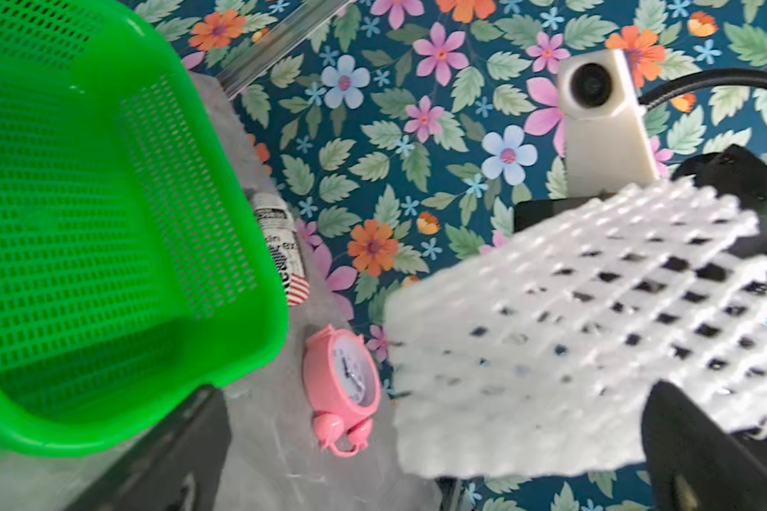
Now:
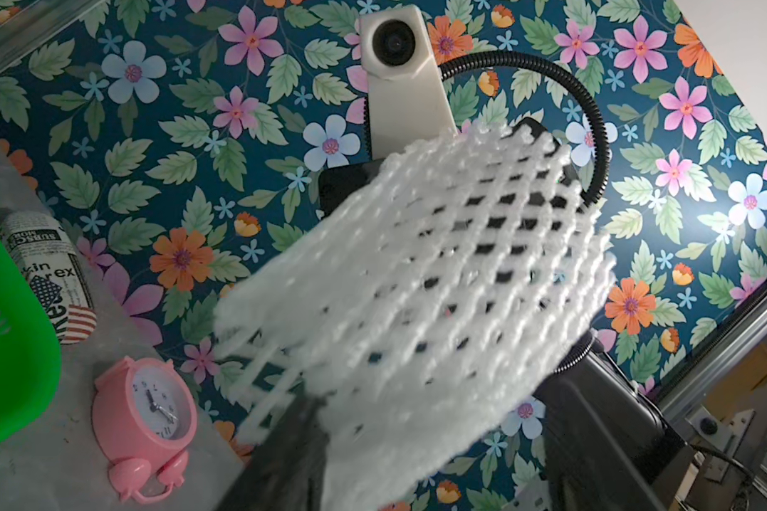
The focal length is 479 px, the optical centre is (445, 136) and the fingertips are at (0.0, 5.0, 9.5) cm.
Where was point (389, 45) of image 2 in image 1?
[587, 87]
